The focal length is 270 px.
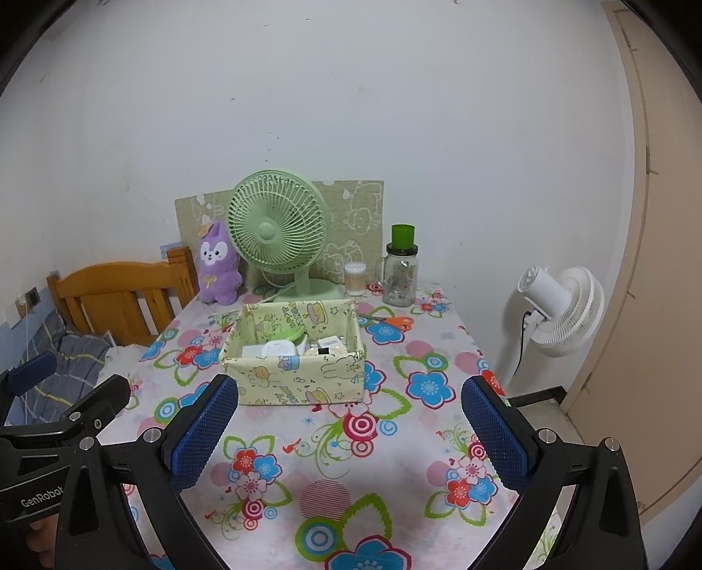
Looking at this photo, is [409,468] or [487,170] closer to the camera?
[409,468]

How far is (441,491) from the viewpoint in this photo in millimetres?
249

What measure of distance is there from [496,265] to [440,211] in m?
0.263

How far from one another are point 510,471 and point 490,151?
31.21 inches

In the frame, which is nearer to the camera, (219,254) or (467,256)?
(219,254)

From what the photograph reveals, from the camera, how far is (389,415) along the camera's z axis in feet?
1.195

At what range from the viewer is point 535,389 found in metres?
1.092

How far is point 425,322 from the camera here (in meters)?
0.579

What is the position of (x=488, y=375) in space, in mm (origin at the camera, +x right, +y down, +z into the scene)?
(247, 133, 419)

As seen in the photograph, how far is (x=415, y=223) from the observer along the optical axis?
0.700m

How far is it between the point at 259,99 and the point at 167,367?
0.673 meters

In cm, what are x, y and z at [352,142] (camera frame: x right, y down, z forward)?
(0.9, -39.9, 59.8)

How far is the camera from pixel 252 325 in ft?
1.525

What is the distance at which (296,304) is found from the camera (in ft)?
1.535

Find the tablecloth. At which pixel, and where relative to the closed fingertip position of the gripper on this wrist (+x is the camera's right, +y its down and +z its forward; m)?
[351,447], offset (0.003, 0.157, 0.188)

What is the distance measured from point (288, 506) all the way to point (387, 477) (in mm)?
124

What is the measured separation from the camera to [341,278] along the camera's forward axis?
2.530 feet

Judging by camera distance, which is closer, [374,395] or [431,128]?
[374,395]
